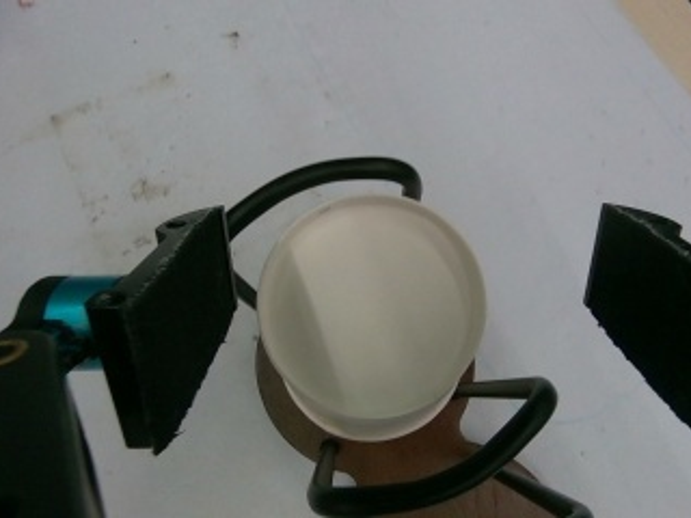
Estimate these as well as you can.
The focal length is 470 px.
Straight-line distance, the top cup located at [372, 314] to the point at [568, 307]: 0.176 m.
Straight-line distance, the point at [640, 98] to the point at [106, 193]: 0.325 m.
The distance from the camera to the top cup located at [372, 314] is 0.108 m.
Measured point to point, the point at [186, 24] and the point at [303, 378] are 0.284 m apart.
